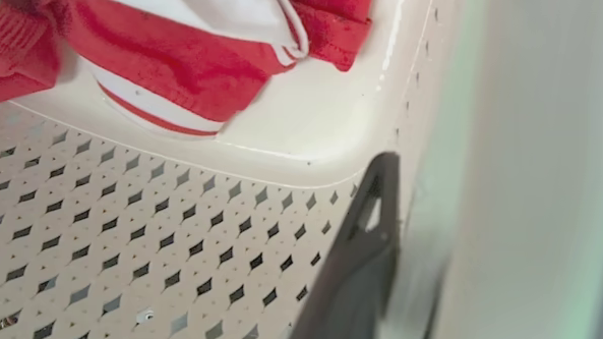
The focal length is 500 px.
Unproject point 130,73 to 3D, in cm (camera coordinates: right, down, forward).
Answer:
(-6.5, -3.8, 21.1)

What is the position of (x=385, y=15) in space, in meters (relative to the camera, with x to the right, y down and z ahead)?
(0.033, -0.062, 0.197)

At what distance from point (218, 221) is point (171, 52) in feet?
0.245

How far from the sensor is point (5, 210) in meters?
0.239

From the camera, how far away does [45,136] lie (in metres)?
0.255

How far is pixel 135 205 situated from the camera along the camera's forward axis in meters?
0.241

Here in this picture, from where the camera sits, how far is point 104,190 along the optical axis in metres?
0.244

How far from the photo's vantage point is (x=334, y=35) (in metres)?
0.198

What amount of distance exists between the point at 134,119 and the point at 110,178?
29 mm

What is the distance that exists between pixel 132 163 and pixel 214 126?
0.046 metres

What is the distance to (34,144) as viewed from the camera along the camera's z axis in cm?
25.3

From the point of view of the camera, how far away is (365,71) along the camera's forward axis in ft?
0.689

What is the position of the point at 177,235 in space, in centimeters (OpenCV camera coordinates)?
(-5.2, 2.8, 23.4)

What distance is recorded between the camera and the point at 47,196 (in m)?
0.242

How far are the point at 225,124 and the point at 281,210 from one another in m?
0.045

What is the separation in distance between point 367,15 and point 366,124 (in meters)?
0.049

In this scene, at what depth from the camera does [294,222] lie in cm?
23.3
